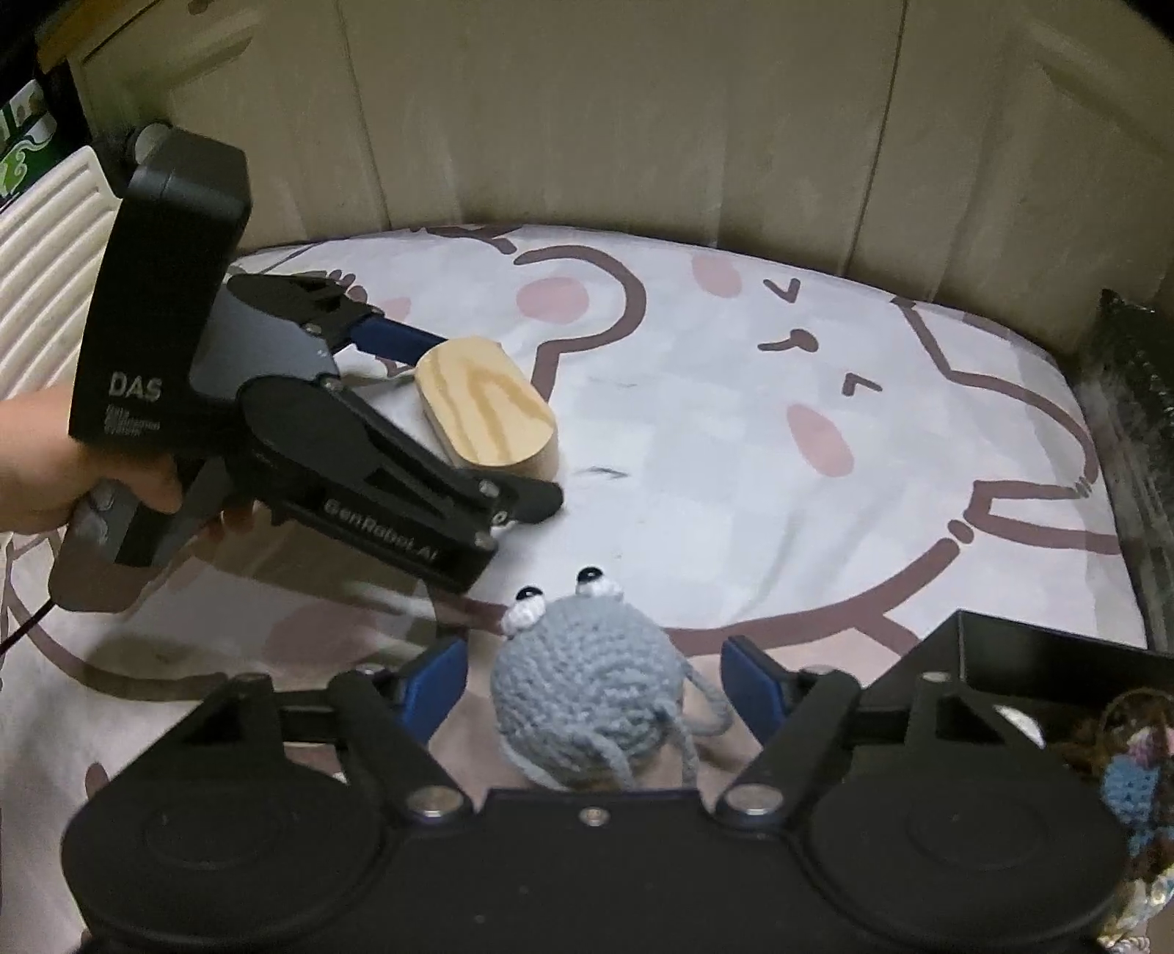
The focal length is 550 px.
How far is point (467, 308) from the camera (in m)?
0.304
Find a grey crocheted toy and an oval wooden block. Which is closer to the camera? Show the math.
Grey crocheted toy: pixel (588, 680), depth ≈ 10.8 cm
Oval wooden block: pixel (491, 419), depth ≈ 21.8 cm
Comparison: 10.8 < 21.8
Answer: grey crocheted toy
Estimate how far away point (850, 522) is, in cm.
21.4
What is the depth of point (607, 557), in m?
0.206
